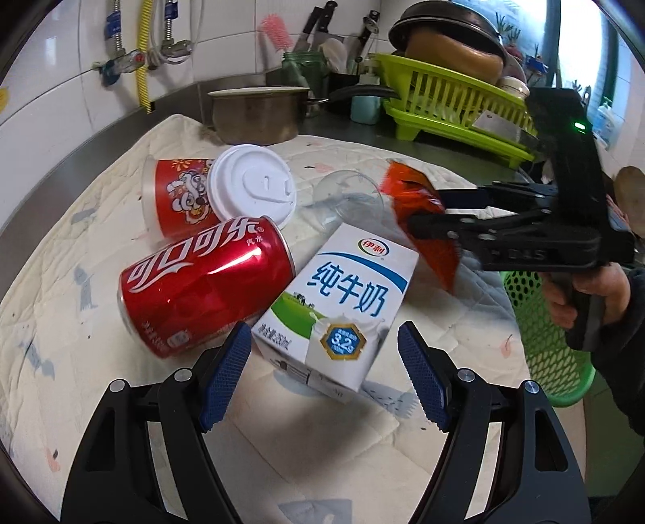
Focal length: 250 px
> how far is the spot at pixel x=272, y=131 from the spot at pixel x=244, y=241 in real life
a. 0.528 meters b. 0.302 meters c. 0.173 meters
b.
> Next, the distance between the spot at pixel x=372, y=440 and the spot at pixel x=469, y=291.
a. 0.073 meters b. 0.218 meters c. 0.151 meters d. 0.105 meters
c.
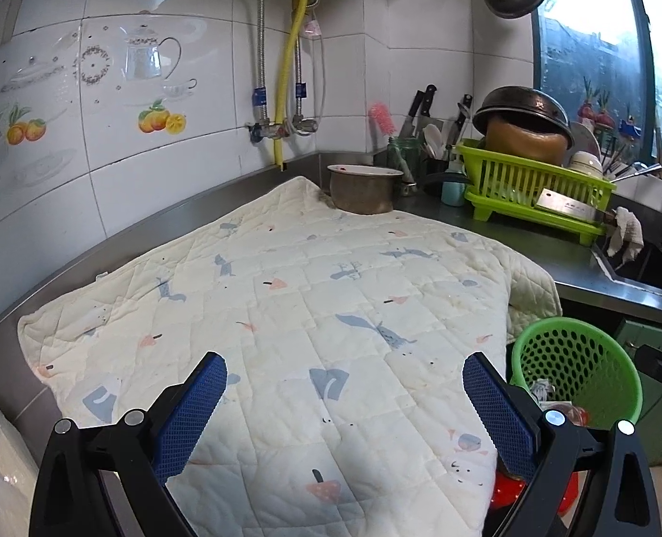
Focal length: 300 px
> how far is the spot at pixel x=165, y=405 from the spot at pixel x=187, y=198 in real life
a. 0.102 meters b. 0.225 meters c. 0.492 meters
c.
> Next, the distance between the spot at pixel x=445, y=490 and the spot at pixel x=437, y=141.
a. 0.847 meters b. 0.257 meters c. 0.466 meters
a.
